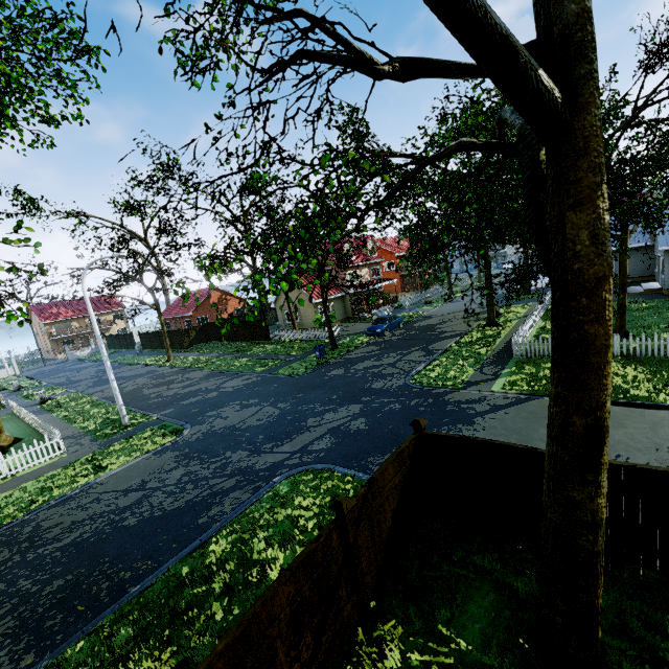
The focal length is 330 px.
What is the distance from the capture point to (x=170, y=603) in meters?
6.68

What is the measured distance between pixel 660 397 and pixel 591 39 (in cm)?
1200

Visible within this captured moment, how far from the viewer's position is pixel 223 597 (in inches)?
263

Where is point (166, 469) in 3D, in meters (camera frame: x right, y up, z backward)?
(-6.18, -4.99, -12.33)

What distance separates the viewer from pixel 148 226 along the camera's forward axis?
6506cm

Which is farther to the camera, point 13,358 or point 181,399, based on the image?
point 13,358

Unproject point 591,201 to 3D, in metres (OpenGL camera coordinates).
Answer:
(2.58, 1.34, -3.36)

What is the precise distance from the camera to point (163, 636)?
5.95 metres

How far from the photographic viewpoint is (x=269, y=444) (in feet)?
42.0

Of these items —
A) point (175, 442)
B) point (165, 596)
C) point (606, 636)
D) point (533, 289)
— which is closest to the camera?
point (606, 636)

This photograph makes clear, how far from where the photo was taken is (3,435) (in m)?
17.2

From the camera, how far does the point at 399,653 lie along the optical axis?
515 cm

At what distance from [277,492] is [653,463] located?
9.69 m

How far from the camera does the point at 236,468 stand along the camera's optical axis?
453 inches

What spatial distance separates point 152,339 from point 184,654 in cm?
4571

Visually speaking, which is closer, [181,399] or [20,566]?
[20,566]

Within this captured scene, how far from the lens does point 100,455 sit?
14461 millimetres

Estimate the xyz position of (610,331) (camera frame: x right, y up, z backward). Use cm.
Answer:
(291, 3, -352)

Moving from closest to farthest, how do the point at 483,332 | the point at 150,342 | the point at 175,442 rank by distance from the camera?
the point at 175,442, the point at 483,332, the point at 150,342

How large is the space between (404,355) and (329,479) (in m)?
12.6

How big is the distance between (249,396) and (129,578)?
11433mm

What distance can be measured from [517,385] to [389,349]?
10.4 meters

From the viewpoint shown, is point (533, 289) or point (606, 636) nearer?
point (606, 636)
